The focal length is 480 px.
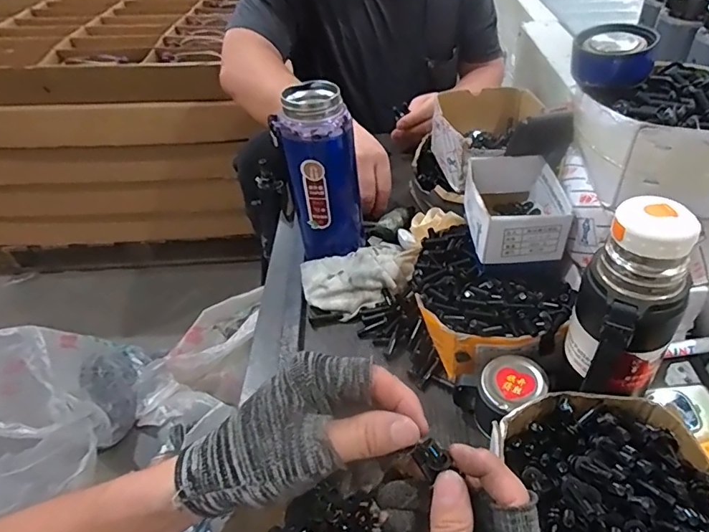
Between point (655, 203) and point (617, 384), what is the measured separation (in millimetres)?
148

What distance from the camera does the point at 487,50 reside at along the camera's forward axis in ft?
3.33

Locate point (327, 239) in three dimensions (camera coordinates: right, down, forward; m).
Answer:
(-0.029, -0.033, 0.616)

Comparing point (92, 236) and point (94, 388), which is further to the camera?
point (92, 236)

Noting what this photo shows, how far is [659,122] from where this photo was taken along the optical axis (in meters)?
0.34

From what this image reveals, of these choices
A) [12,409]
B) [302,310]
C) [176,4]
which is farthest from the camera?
[176,4]

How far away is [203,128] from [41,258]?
0.69m

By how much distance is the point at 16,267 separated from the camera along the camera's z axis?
5.473 feet

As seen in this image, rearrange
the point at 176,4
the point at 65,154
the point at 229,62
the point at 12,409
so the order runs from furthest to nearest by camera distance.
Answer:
1. the point at 176,4
2. the point at 65,154
3. the point at 12,409
4. the point at 229,62

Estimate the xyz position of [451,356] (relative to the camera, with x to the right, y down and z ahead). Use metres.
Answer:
(0.097, 0.090, 0.465)

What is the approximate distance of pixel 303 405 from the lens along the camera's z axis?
0.28 metres

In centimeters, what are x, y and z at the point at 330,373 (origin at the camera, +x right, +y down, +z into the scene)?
(-1.2, 6.3, 28.4)

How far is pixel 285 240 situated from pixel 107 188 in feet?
3.38

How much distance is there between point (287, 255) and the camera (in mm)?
647

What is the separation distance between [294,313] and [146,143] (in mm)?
1051

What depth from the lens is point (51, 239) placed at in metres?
1.61

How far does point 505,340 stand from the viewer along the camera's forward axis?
0.43 m

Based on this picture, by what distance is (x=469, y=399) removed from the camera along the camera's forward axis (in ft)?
1.49

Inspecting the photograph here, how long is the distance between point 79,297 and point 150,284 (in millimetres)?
210

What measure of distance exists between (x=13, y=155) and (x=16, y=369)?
2.010 ft

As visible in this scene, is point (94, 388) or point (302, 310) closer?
point (302, 310)

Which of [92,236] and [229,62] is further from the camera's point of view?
[92,236]

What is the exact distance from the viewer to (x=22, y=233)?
5.231ft
